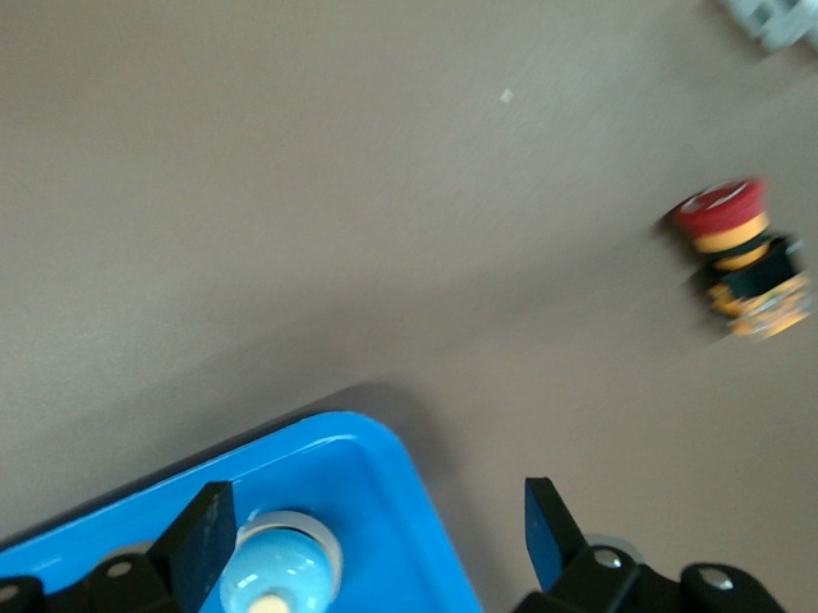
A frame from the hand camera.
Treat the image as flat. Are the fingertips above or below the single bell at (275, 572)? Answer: Above.
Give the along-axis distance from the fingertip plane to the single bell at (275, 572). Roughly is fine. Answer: 73 millimeters.
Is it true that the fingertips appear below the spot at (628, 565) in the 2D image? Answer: No.
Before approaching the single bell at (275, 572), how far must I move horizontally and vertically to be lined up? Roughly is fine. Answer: Left 57 millimeters; down 82 millimeters.
